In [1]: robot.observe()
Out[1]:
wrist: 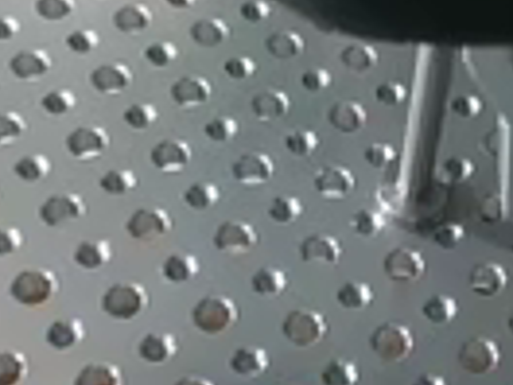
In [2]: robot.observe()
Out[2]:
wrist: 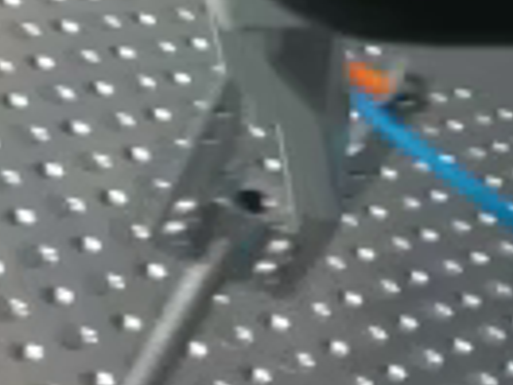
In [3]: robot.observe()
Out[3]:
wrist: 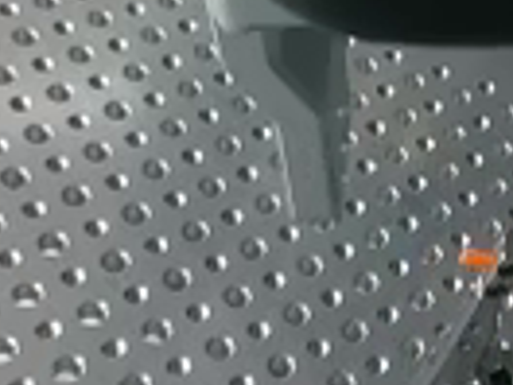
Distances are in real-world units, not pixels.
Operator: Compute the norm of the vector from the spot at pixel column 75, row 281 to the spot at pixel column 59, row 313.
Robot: 0.015 meters
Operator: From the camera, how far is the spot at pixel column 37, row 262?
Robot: 0.390 meters
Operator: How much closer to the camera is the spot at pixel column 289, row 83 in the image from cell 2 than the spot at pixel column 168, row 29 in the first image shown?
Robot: 0.154 meters
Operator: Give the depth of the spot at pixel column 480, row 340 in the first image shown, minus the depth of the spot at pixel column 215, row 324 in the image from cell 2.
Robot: -0.088 meters
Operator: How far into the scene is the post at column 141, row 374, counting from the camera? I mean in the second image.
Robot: 0.269 meters
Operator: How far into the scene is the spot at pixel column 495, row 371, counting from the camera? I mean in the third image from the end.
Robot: 0.263 meters
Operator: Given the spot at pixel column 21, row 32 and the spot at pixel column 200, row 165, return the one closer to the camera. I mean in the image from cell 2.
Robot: the spot at pixel column 200, row 165
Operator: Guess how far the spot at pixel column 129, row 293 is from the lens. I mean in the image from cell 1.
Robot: 0.278 meters
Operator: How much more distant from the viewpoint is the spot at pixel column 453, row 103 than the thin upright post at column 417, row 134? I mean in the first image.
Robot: 0.043 meters
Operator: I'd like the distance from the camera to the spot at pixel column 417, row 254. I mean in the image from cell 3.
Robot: 0.416 meters
